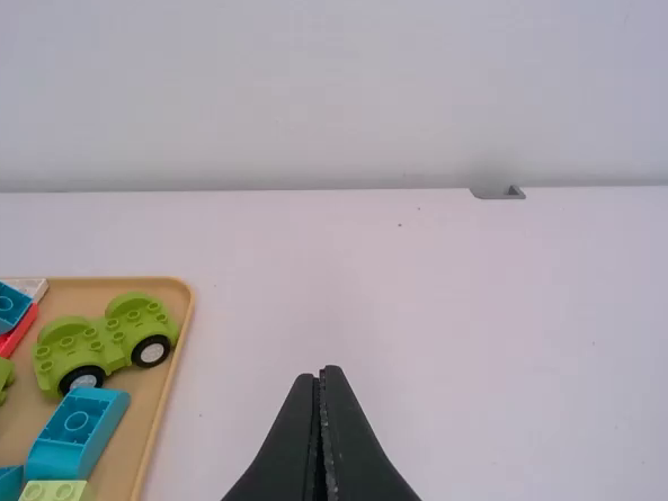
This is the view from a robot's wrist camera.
Side offset from my fingertips to the red block near (3,343)? Round it.
=> 23 cm left
How far in front of the tool tip does the red block near (3,343) sit along the gripper's axis, ignoring sideways offset? Round it.
=> around 19 cm
